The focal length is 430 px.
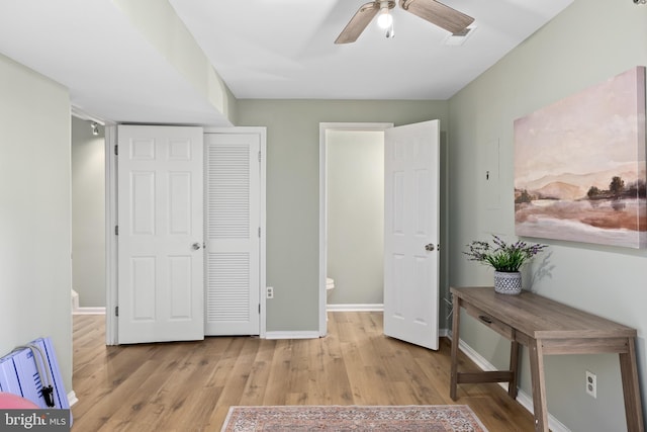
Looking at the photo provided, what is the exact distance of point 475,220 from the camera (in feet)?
12.1

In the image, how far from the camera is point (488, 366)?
3.37m

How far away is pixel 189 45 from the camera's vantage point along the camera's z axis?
268cm

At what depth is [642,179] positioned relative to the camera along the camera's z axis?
71.7 inches

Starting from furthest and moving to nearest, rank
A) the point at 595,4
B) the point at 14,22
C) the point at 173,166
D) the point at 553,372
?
1. the point at 173,166
2. the point at 553,372
3. the point at 595,4
4. the point at 14,22

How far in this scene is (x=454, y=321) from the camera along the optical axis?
2.95 meters

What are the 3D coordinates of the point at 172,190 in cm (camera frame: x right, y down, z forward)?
(-144, -24, 409)

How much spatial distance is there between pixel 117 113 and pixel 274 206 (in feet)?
5.34

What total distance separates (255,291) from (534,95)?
301cm

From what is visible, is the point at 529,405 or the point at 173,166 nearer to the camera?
the point at 529,405

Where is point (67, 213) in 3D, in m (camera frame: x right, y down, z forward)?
(-1.68, -0.01, 2.82)

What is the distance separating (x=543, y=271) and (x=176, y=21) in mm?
2601

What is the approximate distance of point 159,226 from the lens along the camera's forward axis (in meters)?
4.09

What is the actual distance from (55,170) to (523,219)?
297cm

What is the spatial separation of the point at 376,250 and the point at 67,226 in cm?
365

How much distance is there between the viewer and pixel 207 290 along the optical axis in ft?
14.1

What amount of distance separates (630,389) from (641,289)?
430 millimetres

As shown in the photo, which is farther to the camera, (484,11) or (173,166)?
(173,166)

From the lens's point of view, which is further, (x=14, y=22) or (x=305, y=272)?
(x=305, y=272)

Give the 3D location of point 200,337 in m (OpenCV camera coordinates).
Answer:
(-1.18, 1.17, 4.14)

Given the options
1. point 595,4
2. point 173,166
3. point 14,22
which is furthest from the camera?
point 173,166

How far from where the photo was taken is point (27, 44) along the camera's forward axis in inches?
79.7

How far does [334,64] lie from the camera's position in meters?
3.29
